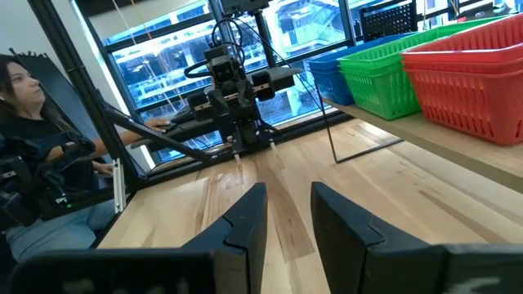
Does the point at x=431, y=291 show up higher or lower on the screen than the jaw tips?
lower
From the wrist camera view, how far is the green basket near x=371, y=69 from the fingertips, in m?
approx. 0.213 m
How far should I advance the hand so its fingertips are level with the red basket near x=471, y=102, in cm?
approx. 10.1 cm
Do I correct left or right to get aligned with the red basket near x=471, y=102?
right
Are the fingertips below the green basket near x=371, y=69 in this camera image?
yes
